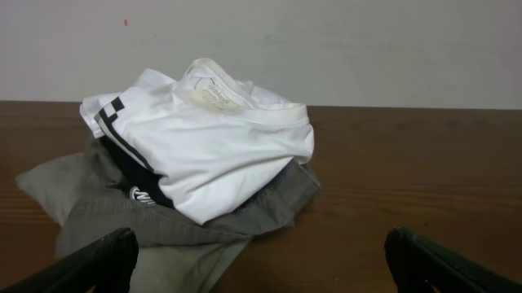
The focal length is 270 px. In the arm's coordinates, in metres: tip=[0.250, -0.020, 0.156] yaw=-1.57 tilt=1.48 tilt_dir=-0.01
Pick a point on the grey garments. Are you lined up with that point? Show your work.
Grey garments: pixel (164, 237)
Spot straight below the gripper: below the image
Offset right in the image ≈ -0.078 m
Offset up in the image ≈ 0.096 m
Image right, in the arm's axes = (cos(yaw), sin(yaw)) = (cos(-1.57), sin(-1.57)) = (0.001, -1.000)
Image up, in the arm's axes = (-sin(yaw), cos(yaw)) = (1.000, 0.001)
Move = offset right * image right + offset up * image up = -0.078 * (0.001, -1.000) + 0.096 * (1.000, 0.001) = (0.096, 0.078) m
Target = tip + move = (0.250, -0.020) + (0.096, 0.078) = (0.346, 0.058) m
Distance to move = sqrt(0.096^2 + 0.078^2) = 0.124 m
Lined up (within 0.02 m)? 0.124 >= 0.02, so no
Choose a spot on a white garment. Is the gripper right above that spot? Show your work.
White garment: pixel (221, 146)
Spot straight below the gripper: below the image
Offset right in the image ≈ -0.035 m
Offset up in the image ≈ 0.159 m
Image right, in the arm's axes = (cos(yaw), sin(yaw)) = (cos(-1.57), sin(-1.57)) = (0.001, -1.000)
Image up, in the arm's axes = (-sin(yaw), cos(yaw)) = (1.000, 0.001)
Move = offset right * image right + offset up * image up = -0.035 * (0.001, -1.000) + 0.159 * (1.000, 0.001) = (0.159, 0.035) m
Target = tip + move = (0.250, -0.020) + (0.159, 0.035) = (0.409, 0.015) m
Distance to move = sqrt(0.159^2 + 0.035^2) = 0.163 m
Lined up (within 0.02 m)? 0.163 >= 0.02, so no
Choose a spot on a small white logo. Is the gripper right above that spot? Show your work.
Small white logo: pixel (140, 195)
Spot straight below the gripper: below the image
Offset right in the image ≈ -0.107 m
Offset up in the image ≈ 0.125 m
Image right, in the arm's axes = (cos(yaw), sin(yaw)) = (cos(-1.57), sin(-1.57)) = (0.001, -1.000)
Image up, in the arm's axes = (-sin(yaw), cos(yaw)) = (1.000, 0.001)
Move = offset right * image right + offset up * image up = -0.107 * (0.001, -1.000) + 0.125 * (1.000, 0.001) = (0.125, 0.107) m
Target = tip + move = (0.250, -0.020) + (0.125, 0.107) = (0.375, 0.087) m
Distance to move = sqrt(0.125^2 + 0.107^2) = 0.165 m
Lined up (within 0.02 m)? 0.165 >= 0.02, so no
